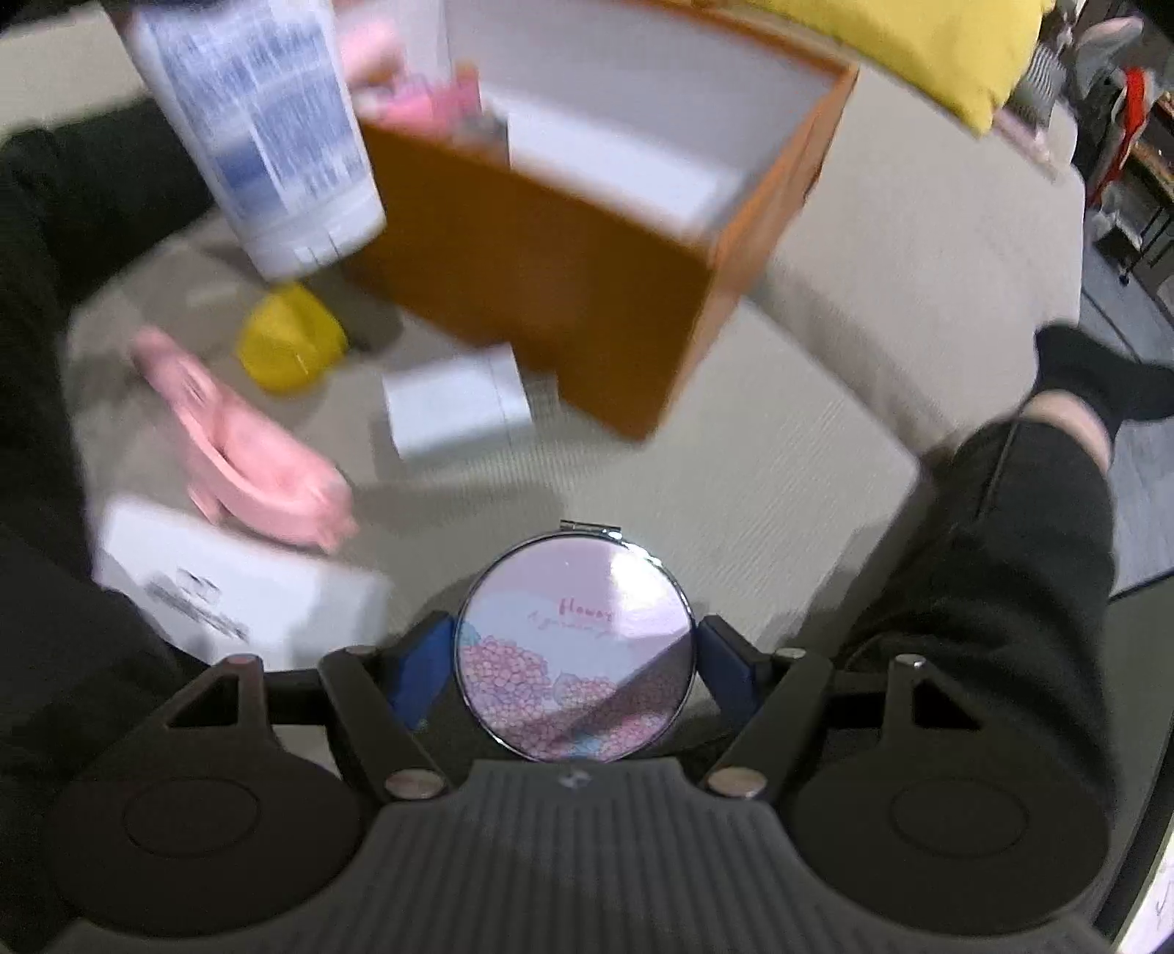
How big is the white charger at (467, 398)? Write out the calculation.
Real size ≈ 5.3 cm
Edge pixels: (387, 419), (521, 385)
Size in the image = √((521 − 387)² + (419 − 385)²) = 138 px
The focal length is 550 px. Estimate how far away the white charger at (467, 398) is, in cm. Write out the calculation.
Depth = focal length × real size ÷ size in the image = 550 × 5.3 ÷ 138 = 21.1 cm
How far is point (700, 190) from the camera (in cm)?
29.5
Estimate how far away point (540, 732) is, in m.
0.127
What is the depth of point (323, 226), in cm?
12.2
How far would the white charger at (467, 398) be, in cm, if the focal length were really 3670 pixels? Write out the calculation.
Depth = focal length × real size ÷ size in the image = 3670 × 5.3 ÷ 138 = 140.9 cm
